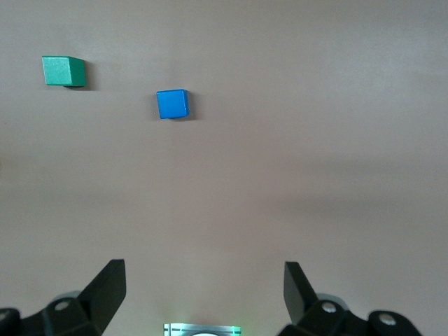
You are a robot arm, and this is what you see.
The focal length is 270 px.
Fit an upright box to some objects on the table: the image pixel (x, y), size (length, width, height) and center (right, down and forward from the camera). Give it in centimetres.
- green cube: [64, 71], [5.6, 5.0, 5.2], [-29.2, -17.7, 50.4] cm

